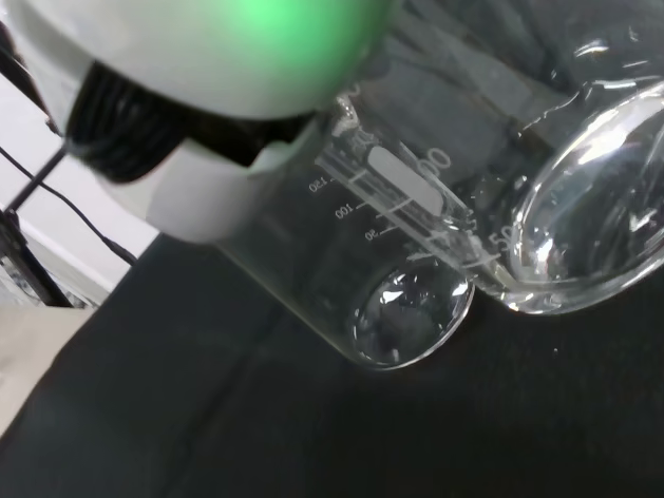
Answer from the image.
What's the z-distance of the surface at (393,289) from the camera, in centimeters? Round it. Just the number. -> 27
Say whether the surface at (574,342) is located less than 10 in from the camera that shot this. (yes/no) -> yes
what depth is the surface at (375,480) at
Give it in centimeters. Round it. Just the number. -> 22
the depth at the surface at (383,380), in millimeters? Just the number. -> 243
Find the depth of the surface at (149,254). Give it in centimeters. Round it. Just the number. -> 49
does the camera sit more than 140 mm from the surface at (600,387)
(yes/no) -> yes
